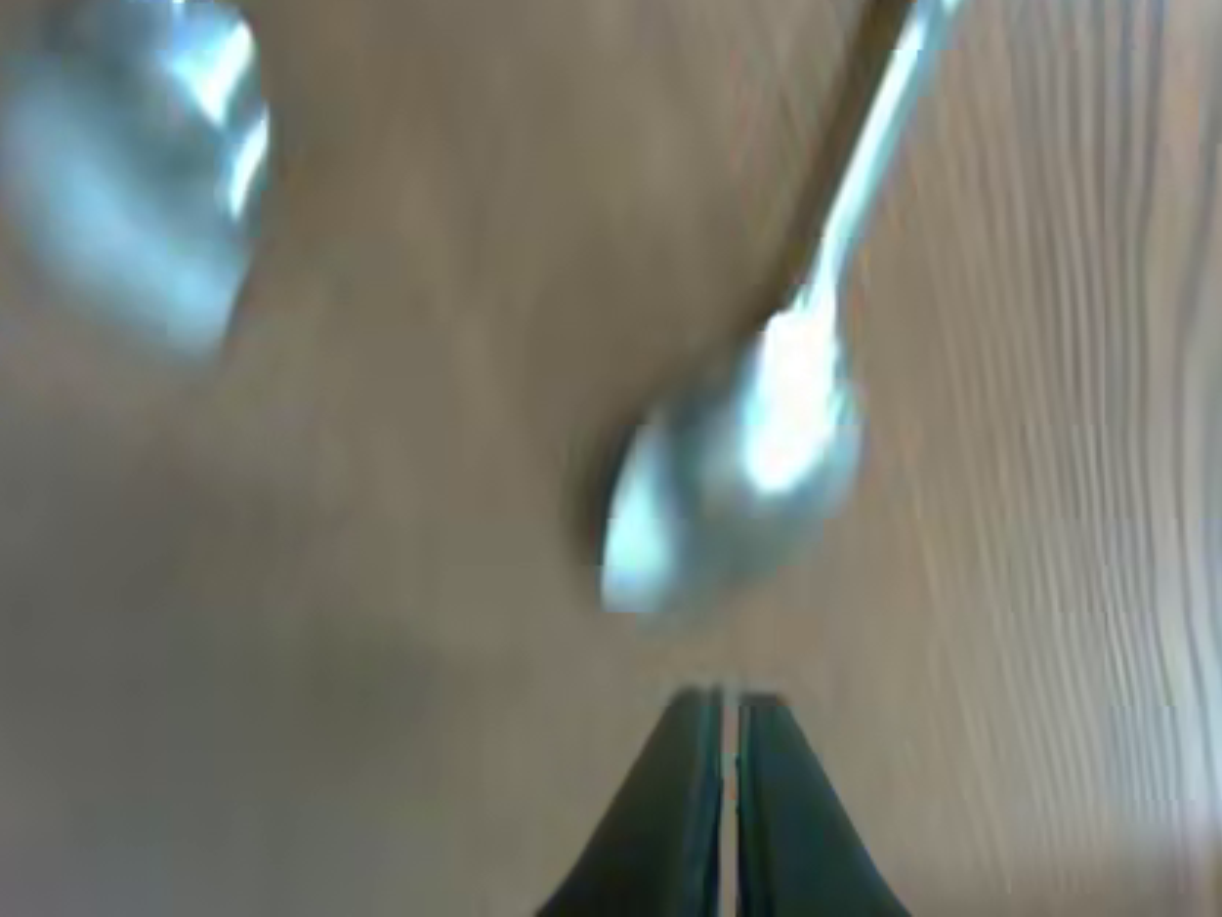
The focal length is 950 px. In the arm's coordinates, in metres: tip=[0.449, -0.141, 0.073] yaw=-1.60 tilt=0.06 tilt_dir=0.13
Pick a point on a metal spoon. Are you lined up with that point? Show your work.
Metal spoon: pixel (731, 461)
Going straight down, the gripper lands at: (727, 419)
Error right in the picture: about 0.001 m
Error up in the picture: about -0.008 m
Picture right, in the arm's axes = (cos(yaw), sin(yaw)) = (cos(-1.60), sin(-1.60)) = (-0.029, -1.000)
Picture up, in the arm's axes = (-sin(yaw), cos(yaw)) = (1.000, -0.029)
Move = error right * picture right + error up * picture up = 0.001 * (-0.029, -1.000) + (-0.008) * (1.000, -0.029) = (-0.008, -0.001) m
Goal = tip + move = (0.449, -0.141) + (-0.008, -0.001) = (0.441, -0.142) m
Length of the move = sqrt((-0.008)^2 + (-0.001)^2) = 0.008 m
Lined up (within 0.02 m)? 0.008 < 0.02, so yes
